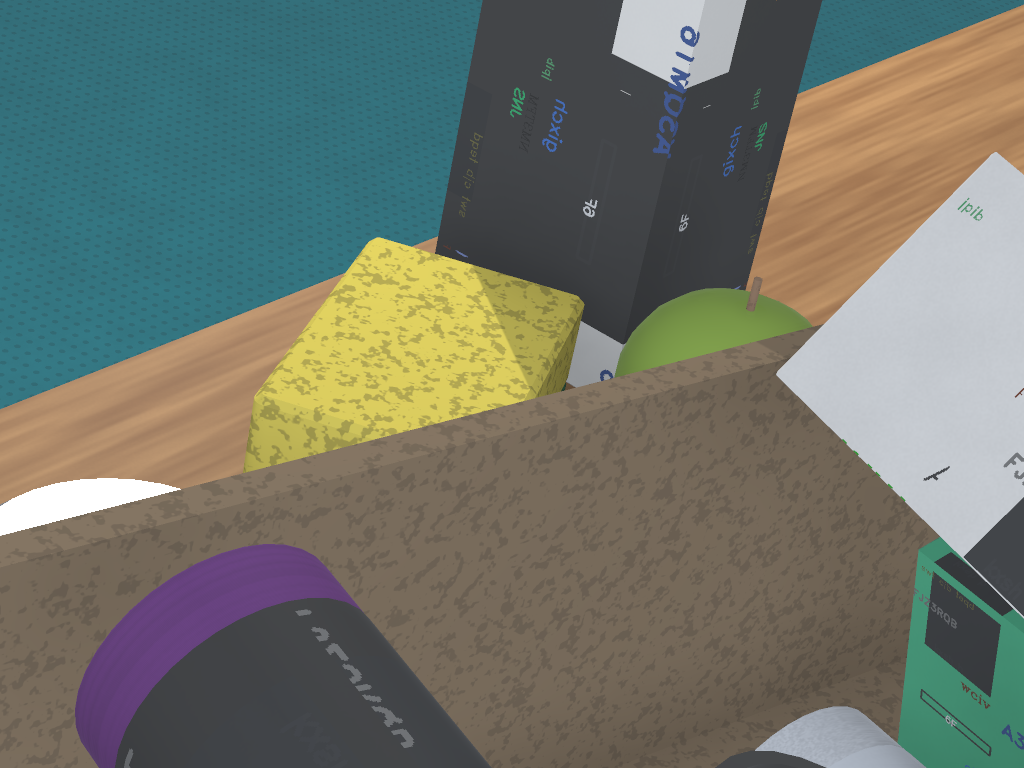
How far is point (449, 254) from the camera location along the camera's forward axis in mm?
800

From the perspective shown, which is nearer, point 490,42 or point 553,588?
point 553,588

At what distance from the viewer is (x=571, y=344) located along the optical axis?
75.7 centimetres

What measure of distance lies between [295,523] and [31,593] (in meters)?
0.060

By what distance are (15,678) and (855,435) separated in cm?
17.8

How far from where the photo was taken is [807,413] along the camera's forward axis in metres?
0.596

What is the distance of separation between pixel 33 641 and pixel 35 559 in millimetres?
20

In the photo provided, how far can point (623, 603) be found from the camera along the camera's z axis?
59.1 centimetres

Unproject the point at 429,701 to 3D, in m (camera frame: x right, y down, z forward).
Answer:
(-0.014, 0.054, 0.427)

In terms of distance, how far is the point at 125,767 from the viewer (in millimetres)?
427

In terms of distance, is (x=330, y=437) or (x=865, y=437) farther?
(x=330, y=437)

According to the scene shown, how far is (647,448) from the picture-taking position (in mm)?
564

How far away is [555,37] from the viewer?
2.443ft

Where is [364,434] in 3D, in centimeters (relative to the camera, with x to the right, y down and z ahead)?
(-4.0, 1.4, 67.7)

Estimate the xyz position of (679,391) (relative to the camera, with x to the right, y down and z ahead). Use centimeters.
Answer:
(3.8, 0.2, 56.0)

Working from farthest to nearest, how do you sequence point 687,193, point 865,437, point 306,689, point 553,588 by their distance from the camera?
point 687,193
point 553,588
point 865,437
point 306,689

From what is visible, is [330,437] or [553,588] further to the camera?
[330,437]

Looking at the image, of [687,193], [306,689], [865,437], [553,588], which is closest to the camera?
[306,689]

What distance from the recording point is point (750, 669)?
642 mm

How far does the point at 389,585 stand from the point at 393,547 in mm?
10

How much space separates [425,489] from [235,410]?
0.738 ft

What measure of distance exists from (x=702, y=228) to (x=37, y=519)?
0.248 meters

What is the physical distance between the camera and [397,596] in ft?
1.760
